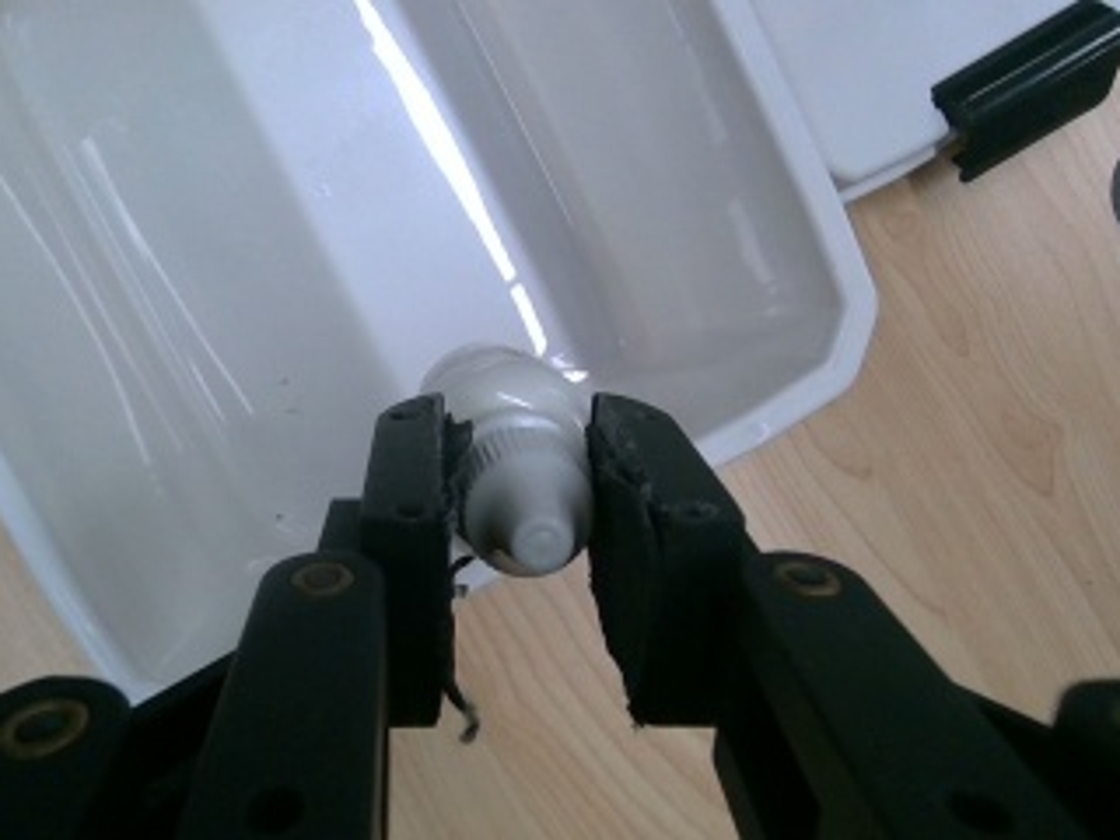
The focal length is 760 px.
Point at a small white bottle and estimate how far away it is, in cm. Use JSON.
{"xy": [523, 467], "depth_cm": 9.5}
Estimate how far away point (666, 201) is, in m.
0.259
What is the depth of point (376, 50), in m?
0.272
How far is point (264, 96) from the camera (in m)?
0.270
